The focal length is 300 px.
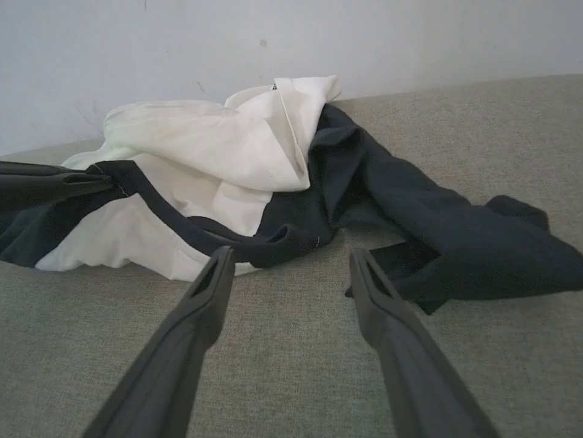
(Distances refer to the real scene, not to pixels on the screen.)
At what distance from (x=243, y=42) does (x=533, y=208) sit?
42.4 cm

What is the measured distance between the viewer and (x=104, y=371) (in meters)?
0.178

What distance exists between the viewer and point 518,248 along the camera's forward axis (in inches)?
5.15

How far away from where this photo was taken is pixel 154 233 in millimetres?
207

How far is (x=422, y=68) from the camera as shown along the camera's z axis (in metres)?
0.436

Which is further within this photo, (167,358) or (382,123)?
(382,123)

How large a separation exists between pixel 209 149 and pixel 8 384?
0.205 m

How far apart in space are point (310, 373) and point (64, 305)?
18.4 cm

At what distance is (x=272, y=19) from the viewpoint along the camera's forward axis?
41.2 centimetres

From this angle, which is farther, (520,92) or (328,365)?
(520,92)

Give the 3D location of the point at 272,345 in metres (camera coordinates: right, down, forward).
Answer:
(-0.011, 0.071, 0.168)

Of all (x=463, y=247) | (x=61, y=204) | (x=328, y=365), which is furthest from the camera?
(x=61, y=204)

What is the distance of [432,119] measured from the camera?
0.951 feet

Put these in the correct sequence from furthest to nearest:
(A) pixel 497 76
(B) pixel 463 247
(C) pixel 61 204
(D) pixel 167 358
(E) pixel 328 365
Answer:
(A) pixel 497 76
(C) pixel 61 204
(E) pixel 328 365
(B) pixel 463 247
(D) pixel 167 358

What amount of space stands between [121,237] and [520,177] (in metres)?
0.285

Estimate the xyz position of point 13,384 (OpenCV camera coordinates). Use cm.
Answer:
(-18.0, 10.7, 18.6)

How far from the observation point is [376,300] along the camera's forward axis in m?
0.084

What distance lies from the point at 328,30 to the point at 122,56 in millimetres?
331

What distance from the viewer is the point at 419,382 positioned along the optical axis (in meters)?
0.064

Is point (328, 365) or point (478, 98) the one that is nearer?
point (328, 365)

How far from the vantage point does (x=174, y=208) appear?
0.665 ft

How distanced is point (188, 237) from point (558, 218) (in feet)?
0.781

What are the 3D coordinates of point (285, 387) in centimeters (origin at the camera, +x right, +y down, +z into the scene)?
(-0.3, 8.7, 15.4)
